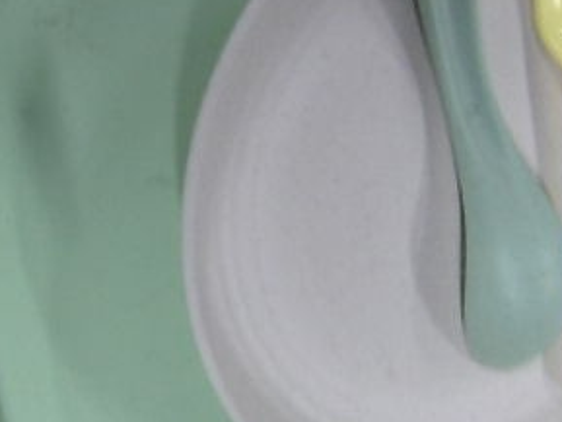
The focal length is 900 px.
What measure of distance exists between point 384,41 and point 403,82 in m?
0.013

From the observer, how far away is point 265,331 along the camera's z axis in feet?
0.844

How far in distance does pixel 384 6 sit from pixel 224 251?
80 mm

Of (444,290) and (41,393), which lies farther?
(444,290)

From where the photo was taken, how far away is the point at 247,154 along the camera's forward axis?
248mm

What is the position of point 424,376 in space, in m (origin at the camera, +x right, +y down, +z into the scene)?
(0.045, 0.052, 0.283)

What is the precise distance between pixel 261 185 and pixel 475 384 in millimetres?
100

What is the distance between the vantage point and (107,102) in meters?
0.235

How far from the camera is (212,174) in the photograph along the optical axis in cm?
23.9

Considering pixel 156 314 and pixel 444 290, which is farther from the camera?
pixel 444 290

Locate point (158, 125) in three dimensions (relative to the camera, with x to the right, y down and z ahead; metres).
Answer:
(-0.033, -0.023, 0.239)

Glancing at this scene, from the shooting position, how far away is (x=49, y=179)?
23.4 cm

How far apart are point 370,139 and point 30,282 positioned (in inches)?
4.06

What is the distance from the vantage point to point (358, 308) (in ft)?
0.885

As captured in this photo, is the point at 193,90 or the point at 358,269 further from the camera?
the point at 358,269

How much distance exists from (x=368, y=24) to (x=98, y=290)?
104mm

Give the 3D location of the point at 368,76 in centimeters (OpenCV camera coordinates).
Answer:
(2.4, -3.7, 25.4)

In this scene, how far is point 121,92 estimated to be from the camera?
9.25 inches

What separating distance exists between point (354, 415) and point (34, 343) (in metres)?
0.101

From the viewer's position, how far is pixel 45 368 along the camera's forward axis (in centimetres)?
24.6

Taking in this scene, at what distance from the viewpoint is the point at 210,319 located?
0.240 m
